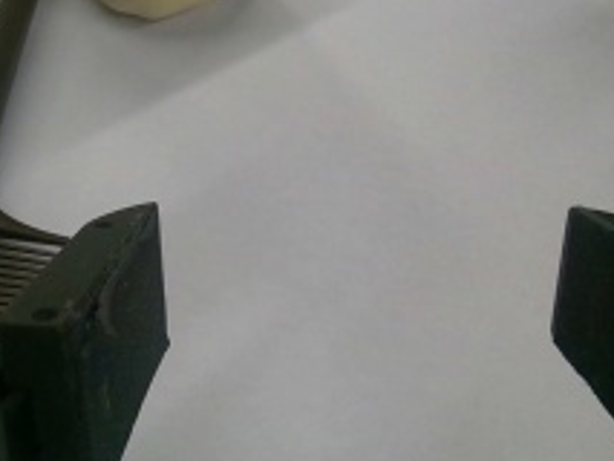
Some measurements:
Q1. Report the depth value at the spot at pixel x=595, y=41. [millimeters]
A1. 349 millimeters

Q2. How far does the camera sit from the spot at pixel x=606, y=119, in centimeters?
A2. 31.7 centimeters

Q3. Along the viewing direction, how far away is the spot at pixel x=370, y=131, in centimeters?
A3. 25.1 centimeters

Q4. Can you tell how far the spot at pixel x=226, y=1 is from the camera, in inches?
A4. 10.1 inches

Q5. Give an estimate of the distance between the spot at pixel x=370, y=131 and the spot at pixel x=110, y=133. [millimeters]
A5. 101 millimeters

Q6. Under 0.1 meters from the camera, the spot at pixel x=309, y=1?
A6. no

